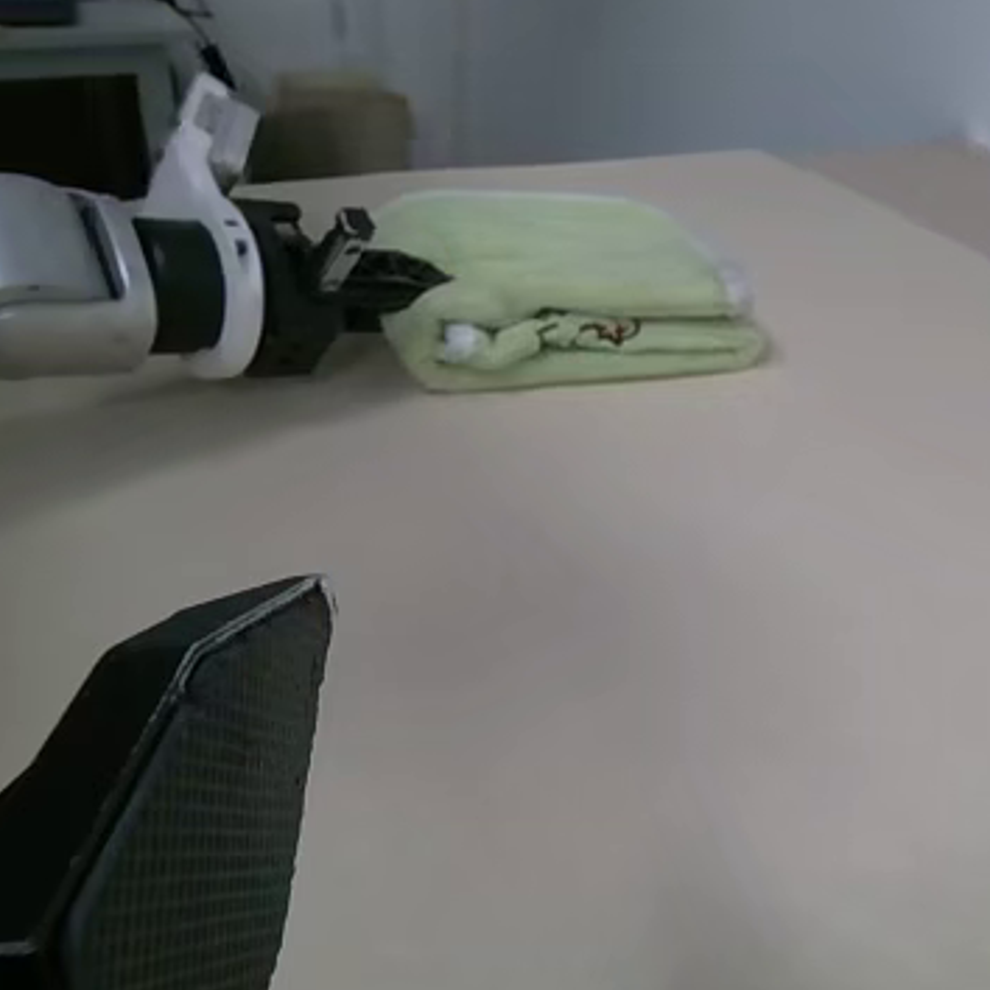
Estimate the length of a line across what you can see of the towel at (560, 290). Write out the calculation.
Physical span: about 13.9 cm
Endpoints: (429, 290), (748, 290)
Apparent span = 748 - 429 = 319 px
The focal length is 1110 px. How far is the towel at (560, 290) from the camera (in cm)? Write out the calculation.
Distance from the camera = focal length * physical span / apparent span = 1110 * 13.9 / 319 = 48.4 cm
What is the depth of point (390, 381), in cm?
46.6
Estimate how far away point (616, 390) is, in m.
0.476
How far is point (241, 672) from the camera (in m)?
0.079
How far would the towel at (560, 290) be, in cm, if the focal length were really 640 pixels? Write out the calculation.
Distance from the camera = focal length * physical span / apparent span = 640 * 13.9 / 319 = 27.9 cm
